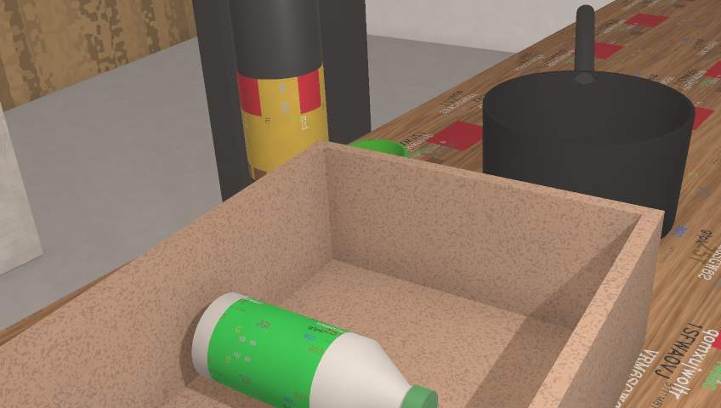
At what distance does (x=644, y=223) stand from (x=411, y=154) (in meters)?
0.436

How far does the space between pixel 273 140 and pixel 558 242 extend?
0.313 meters

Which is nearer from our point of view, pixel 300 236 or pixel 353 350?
pixel 353 350

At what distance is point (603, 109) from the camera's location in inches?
33.68

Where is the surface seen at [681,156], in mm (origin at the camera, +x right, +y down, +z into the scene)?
(296, -43, 717)

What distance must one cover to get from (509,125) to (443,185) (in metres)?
0.247

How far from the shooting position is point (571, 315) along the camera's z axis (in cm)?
62.5

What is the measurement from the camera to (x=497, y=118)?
833 millimetres

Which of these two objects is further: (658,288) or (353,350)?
(658,288)

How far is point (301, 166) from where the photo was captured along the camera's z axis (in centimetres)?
66.4

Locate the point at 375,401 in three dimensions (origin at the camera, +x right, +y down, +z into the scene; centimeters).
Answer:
(1.0, 12.8, 50.5)

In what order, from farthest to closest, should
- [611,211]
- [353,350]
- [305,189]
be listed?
1. [305,189]
2. [611,211]
3. [353,350]

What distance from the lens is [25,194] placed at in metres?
2.357

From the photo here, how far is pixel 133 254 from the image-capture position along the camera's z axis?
2.440 meters

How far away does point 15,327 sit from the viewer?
0.677 m

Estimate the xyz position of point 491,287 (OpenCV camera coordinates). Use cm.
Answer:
(11.0, 7.1, 65.7)

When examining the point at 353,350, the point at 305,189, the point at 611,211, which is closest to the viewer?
the point at 353,350

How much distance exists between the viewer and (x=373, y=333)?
639mm

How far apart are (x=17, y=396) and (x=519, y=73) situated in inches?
35.98

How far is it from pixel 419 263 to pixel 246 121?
0.783 feet

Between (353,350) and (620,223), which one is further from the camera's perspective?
(620,223)

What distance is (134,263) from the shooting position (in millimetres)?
532

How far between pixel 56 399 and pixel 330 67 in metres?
1.417
